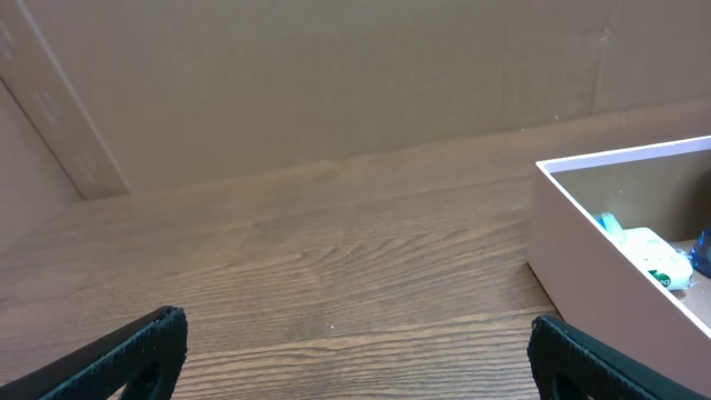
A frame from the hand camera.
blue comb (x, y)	blue comb not visible
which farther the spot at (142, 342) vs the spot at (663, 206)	the spot at (663, 206)
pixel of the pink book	no pink book in this image
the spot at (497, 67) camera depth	54.7cm
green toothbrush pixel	not in this picture
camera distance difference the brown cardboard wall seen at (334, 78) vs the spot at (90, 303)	15.3cm
